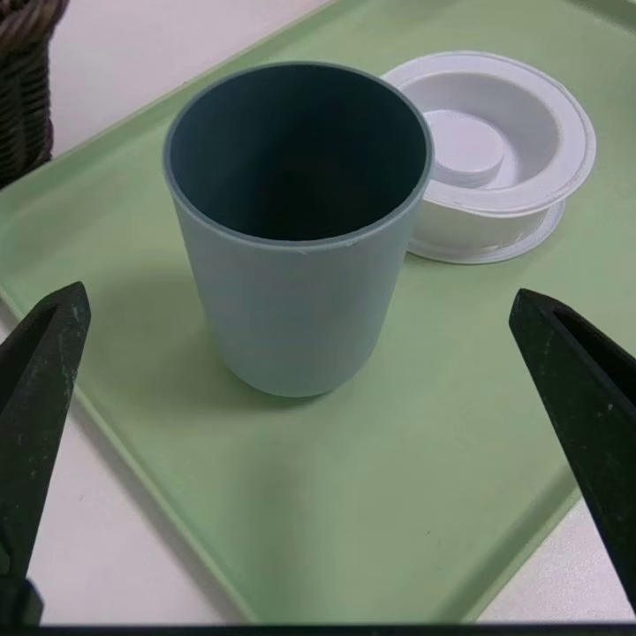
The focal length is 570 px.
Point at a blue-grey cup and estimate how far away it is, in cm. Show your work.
Position in the image: (299, 140)
Opposite edges: (233, 372), (325, 64)
Size in pixels = √((325 − 233)² + (372 − 64)²) = 321 px
Physical size ≈ 10.9 cm
Distance from the camera = focal length × physical size / size in pixels = 570 × 10.9 / 321 = 19.4 cm
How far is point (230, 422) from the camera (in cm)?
22.3
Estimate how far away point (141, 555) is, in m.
0.20
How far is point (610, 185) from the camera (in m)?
0.28
